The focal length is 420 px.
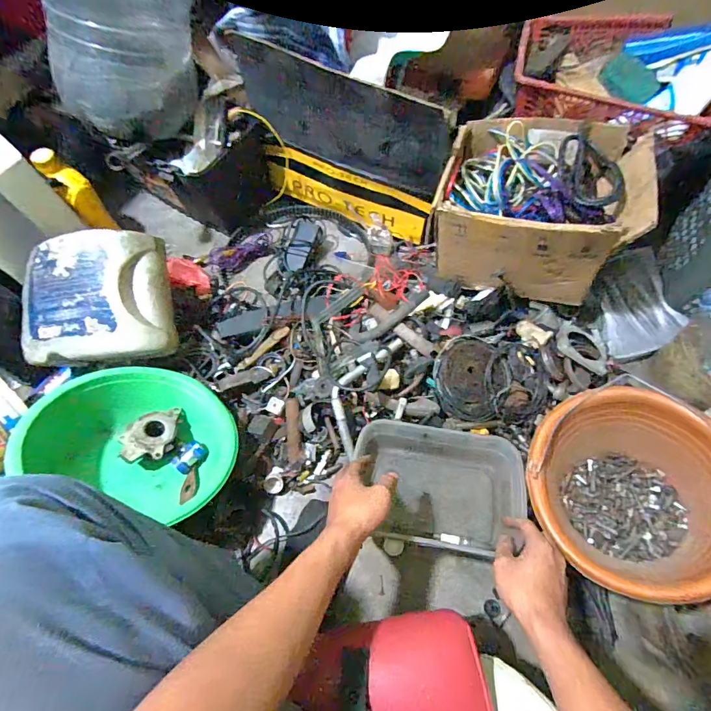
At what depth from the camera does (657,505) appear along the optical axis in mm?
626

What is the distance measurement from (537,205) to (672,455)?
1.450 feet

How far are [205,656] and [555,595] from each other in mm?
355

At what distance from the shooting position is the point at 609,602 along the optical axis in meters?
0.614

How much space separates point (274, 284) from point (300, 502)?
43.2 cm

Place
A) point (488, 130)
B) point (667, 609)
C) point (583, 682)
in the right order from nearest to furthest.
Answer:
point (583, 682) → point (667, 609) → point (488, 130)

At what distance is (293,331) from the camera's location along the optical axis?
0.733m

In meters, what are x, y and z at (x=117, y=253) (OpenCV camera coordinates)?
(-0.357, -0.154, 0.629)

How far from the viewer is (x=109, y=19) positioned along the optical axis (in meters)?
0.676

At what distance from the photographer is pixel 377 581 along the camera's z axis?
649 millimetres

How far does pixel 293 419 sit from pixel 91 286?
1.202 ft

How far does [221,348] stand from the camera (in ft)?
2.496

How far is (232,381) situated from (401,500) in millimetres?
347

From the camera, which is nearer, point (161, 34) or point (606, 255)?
point (606, 255)

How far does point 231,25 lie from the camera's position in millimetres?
679

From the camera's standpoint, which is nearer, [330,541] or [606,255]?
[330,541]

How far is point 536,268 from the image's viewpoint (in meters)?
0.718

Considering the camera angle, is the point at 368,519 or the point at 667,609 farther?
the point at 667,609

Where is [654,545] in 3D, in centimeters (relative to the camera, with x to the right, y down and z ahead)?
(42.9, 27.2, 59.9)

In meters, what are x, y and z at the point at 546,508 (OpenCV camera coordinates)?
(0.263, 0.211, 0.575)

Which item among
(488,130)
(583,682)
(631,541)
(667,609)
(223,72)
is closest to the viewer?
(583,682)

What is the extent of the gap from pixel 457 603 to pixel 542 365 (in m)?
0.398

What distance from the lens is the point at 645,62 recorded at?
2.423 ft
